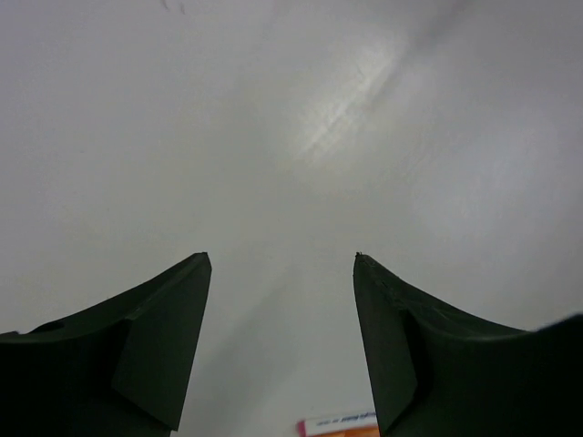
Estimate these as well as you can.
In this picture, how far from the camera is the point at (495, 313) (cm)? 32.6cm
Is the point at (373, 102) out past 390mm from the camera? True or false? False
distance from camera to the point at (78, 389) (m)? 0.062m
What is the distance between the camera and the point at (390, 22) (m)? 0.305m
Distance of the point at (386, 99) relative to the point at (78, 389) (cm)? 30.4cm
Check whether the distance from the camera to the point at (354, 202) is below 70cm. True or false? True
